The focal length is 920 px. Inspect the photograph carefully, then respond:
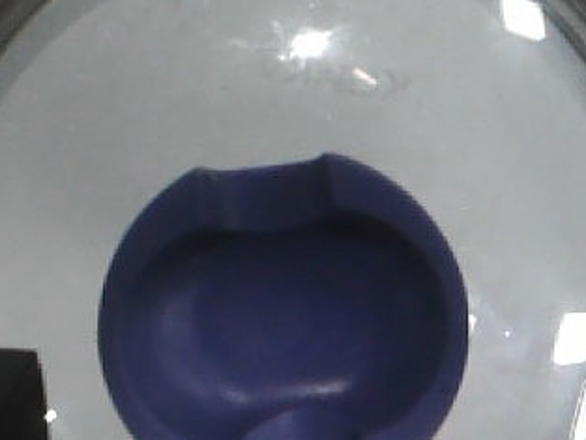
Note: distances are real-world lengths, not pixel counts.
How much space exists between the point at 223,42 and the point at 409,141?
0.155 feet

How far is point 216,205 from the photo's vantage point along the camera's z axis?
6.09 inches

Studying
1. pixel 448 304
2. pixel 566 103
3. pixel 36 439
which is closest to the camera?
pixel 36 439

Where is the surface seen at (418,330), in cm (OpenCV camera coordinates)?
(2.2, 1.9, 15.7)

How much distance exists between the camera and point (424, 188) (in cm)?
20.8

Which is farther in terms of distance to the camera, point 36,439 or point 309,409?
point 309,409

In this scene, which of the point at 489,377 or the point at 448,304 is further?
the point at 489,377

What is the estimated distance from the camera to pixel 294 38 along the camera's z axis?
20.5cm

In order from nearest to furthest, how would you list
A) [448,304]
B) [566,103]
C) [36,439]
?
[36,439], [448,304], [566,103]

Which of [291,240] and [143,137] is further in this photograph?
[143,137]

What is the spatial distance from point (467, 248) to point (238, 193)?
0.243ft

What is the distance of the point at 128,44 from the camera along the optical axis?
0.206 metres

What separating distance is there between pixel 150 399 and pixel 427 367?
1.85 inches

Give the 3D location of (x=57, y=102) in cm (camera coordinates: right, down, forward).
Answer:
(-5.2, -2.6, 20.8)

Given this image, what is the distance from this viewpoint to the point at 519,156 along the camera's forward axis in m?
0.207

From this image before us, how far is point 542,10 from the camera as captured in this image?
203mm

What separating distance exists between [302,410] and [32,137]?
0.305ft

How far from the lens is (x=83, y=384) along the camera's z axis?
0.215 m

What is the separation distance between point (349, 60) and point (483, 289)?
6.1 centimetres

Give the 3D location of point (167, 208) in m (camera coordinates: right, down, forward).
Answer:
(-0.021, -0.002, 0.155)

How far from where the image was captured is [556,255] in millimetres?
209

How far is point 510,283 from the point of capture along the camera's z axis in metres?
0.210

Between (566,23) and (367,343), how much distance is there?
0.300 feet
